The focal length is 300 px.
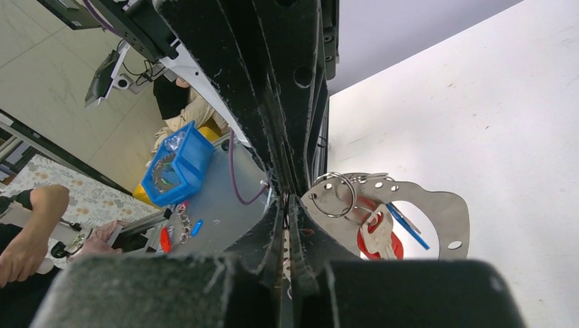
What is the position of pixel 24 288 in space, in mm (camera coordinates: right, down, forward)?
(-726, 332, 801)

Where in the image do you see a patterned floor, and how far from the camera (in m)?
[89, 198], 2.256 m

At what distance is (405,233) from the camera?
1.319ft

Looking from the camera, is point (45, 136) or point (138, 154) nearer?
point (45, 136)

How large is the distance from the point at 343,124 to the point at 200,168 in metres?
0.472

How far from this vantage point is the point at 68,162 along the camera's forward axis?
230.8cm

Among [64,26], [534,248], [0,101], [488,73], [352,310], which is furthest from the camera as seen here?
[64,26]

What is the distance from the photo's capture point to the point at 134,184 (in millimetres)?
2652

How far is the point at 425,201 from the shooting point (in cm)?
14.9

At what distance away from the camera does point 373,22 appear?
660mm

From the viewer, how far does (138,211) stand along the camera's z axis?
247.5 centimetres

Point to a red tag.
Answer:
(398, 247)

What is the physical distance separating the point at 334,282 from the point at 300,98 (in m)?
0.104

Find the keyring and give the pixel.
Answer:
(354, 198)

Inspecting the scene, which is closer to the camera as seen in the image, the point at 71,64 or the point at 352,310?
the point at 352,310

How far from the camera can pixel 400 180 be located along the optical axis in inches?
18.34

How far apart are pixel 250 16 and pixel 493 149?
420 millimetres

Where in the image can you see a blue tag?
(405, 220)

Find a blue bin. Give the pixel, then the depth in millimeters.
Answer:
(171, 167), 897 millimeters

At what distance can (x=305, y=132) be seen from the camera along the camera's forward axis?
0.136 metres

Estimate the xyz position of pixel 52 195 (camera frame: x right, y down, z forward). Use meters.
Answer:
(-0.700, 0.086, 0.861)

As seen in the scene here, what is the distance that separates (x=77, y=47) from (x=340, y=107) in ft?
8.704
